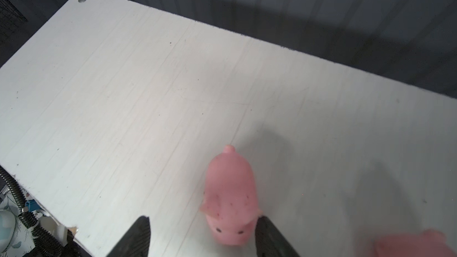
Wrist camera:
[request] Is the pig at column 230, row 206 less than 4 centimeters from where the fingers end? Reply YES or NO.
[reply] YES
